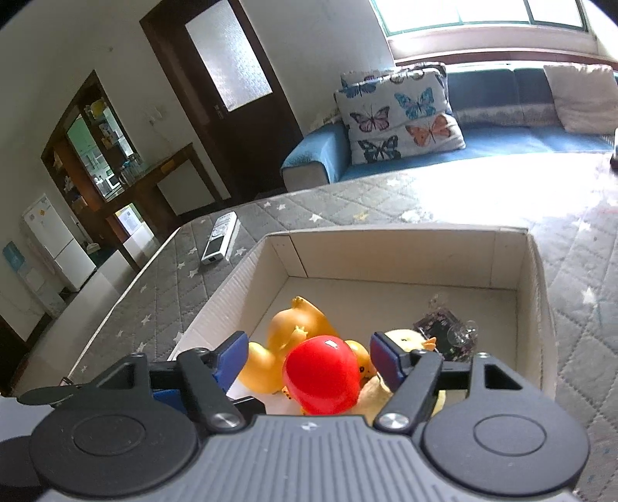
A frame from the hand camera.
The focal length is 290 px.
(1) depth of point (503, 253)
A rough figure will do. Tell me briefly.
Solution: It's roughly 21 cm from the lens.
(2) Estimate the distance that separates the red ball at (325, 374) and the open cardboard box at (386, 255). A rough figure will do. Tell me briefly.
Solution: Estimated: 14 cm.
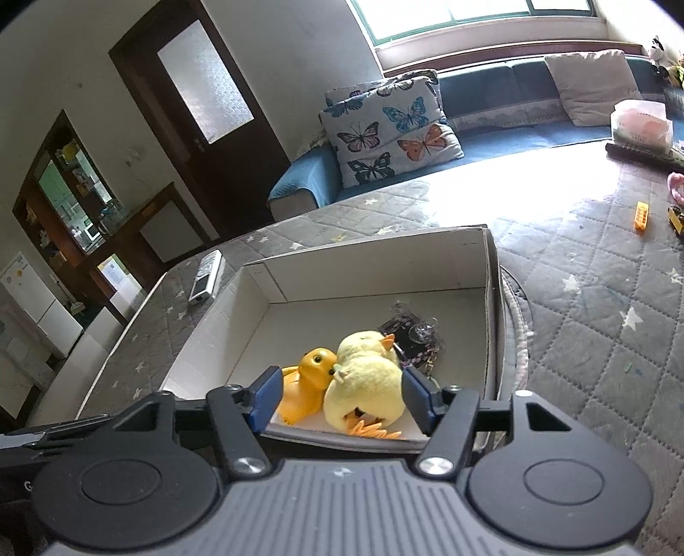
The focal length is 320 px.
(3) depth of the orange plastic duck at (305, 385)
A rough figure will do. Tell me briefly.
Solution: It's roughly 25 cm from the lens.
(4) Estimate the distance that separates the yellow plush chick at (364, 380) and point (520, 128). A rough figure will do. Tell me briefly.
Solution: Estimated: 176 cm.
